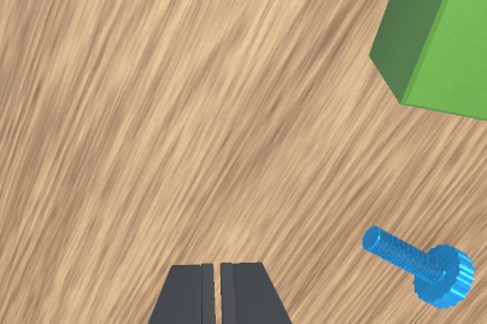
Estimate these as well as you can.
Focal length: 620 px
How far do I shift left or right to line up with the bolt? I need it in inches. It comes to 2.6 in to the right.
Relative to the hand, does the point at (380,317) fall on the left or right? Looks like right.
Would moving the gripper 4 in in its pointing direction leave it still before the bolt? no
